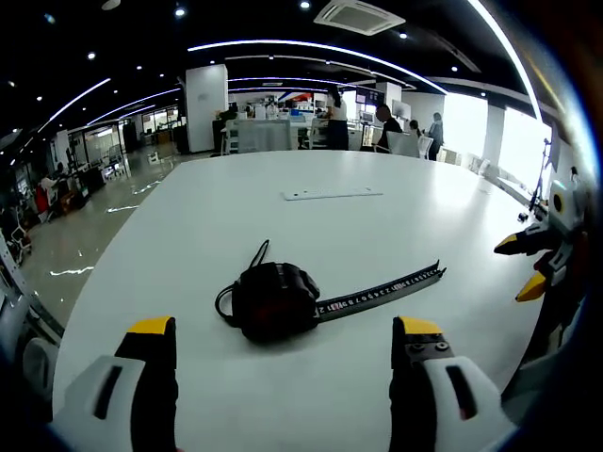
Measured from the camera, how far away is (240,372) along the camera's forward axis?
0.161m

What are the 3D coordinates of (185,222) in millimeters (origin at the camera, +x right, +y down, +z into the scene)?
(-237, -13, 397)

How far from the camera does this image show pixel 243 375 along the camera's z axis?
0.521 feet

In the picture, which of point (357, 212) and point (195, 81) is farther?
point (195, 81)

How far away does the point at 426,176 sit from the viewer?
0.776 meters

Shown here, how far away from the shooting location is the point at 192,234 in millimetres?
362

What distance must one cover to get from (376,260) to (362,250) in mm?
33

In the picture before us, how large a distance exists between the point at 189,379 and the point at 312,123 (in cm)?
342.1

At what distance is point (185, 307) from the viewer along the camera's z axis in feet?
0.733

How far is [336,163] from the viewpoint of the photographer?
81.2cm

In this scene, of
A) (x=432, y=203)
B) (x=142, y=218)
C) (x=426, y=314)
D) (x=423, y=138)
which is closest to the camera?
(x=426, y=314)

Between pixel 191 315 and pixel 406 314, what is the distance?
11.06 inches

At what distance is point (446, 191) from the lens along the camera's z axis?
629 millimetres

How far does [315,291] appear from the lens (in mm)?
190

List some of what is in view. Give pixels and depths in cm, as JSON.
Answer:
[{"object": "case", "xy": [275, 299], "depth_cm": 16.2}]

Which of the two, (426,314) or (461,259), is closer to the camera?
(426,314)

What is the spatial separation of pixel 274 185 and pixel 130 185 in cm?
428.1

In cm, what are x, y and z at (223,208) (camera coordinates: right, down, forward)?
(-16.2, -4.7, 45.0)
